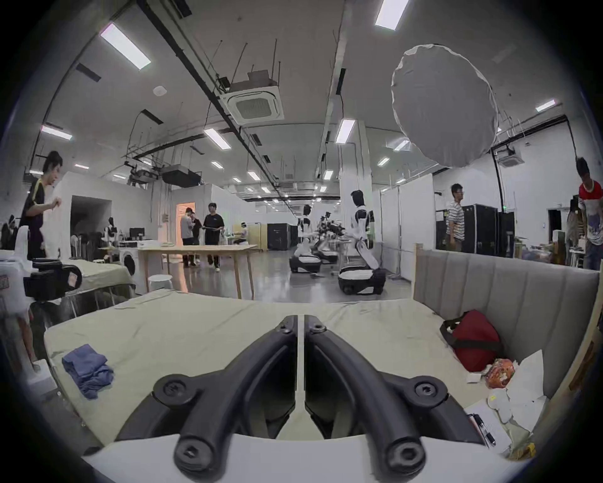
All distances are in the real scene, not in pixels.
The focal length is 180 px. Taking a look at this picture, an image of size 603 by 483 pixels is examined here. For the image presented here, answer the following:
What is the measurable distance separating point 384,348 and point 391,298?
6.409ft

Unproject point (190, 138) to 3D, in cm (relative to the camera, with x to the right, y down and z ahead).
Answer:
(-315.1, -292.7, 388.3)

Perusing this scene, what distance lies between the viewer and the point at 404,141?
6.266 metres

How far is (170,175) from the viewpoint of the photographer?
5327 millimetres

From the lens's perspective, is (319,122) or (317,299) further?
(319,122)

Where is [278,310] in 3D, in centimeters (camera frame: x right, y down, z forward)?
(-14.0, 41.2, 100.8)

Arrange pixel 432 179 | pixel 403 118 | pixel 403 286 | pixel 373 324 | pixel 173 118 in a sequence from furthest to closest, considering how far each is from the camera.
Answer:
pixel 173 118 → pixel 403 286 → pixel 432 179 → pixel 403 118 → pixel 373 324

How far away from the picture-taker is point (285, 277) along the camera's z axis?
3.727 meters

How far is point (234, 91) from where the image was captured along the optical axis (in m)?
2.188

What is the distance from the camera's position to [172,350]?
1.622 feet

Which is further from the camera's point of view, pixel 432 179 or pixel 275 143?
pixel 275 143

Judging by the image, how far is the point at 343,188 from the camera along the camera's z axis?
19.526 ft

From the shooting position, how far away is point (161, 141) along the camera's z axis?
17.218ft

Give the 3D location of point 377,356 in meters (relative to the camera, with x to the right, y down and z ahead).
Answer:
(0.278, 0.421, 0.532)

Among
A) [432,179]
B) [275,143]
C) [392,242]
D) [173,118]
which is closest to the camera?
[432,179]

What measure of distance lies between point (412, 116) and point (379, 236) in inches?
141.62

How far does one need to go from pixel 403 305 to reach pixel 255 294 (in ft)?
7.321

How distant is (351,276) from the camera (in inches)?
97.58

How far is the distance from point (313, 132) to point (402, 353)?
7.642 m

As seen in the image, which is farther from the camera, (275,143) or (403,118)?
(275,143)

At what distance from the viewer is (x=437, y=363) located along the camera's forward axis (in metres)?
0.403

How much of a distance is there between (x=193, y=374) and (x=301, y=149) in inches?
342.89

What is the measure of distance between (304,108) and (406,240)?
207.18 inches
